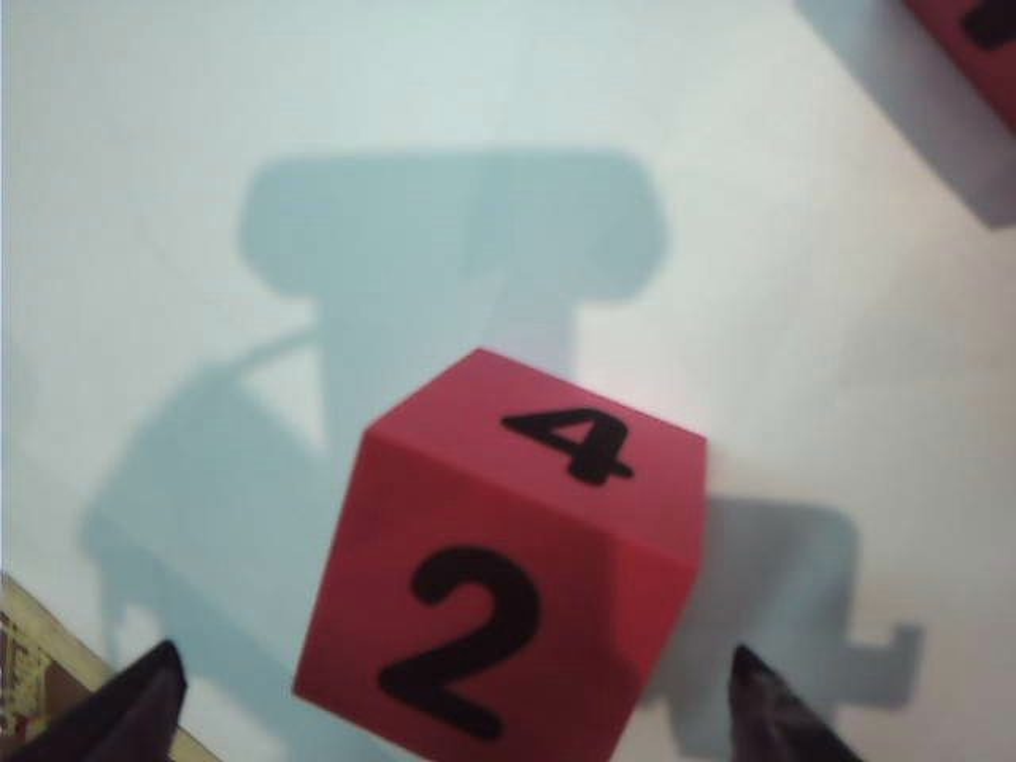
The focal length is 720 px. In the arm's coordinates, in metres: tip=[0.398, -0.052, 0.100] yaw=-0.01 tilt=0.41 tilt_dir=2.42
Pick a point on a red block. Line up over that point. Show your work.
Red block: at (500, 558)
Where the gripper would land: (482, 626)
Gap right in the picture ≈ 0.002 m
Gap up in the picture ≈ 0.011 m
Picture right, in the arm's axes = (cos(yaw), sin(yaw)) = (cos(-0.01), sin(-0.01)) = (1.000, -0.010)
Picture up, in the arm's axes = (-sin(yaw), cos(yaw)) = (0.010, 1.000)
Move = gap right × picture right + gap up × picture up = 0.002 × (1.000, -0.010) + 0.011 × (0.010, 1.000) = (0.002, 0.011) m
Target = tip + move = (0.398, -0.052) + (0.002, 0.011) = (0.400, -0.041) m
Length of the move = √(0.002² + 0.011²) = 0.011 m
Already lined up (within 0.02 m)? 0.011 < 0.02, so yes
